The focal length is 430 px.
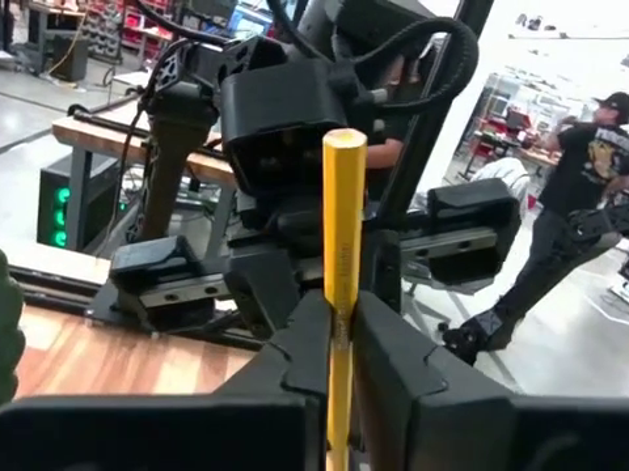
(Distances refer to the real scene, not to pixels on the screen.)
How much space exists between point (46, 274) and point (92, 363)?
8.68 inches

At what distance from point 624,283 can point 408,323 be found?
5139 millimetres

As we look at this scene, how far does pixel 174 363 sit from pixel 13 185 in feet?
9.024

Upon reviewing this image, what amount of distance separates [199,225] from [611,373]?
9.760 ft

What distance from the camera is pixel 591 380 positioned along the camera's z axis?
2803 millimetres

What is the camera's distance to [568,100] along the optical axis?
4.638 meters

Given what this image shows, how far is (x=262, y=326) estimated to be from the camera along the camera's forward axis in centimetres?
20.1

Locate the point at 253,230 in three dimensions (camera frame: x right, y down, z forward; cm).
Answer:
(-3.0, -0.2, 21.0)

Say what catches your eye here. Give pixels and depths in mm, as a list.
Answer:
- yellow-orange pencil (341,276): 94 mm

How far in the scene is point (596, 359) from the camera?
3102 mm

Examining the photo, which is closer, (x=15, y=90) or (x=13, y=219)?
(x=13, y=219)

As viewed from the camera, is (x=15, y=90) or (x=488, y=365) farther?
(x=15, y=90)

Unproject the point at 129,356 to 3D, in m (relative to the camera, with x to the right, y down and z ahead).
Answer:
(-0.285, 0.186, 0.643)

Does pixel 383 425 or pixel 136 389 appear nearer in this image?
pixel 383 425

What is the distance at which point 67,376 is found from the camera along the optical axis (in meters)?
0.577

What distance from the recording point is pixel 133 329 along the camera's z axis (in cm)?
69.8

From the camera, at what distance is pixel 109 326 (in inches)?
27.07

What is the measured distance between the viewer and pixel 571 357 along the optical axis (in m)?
3.002
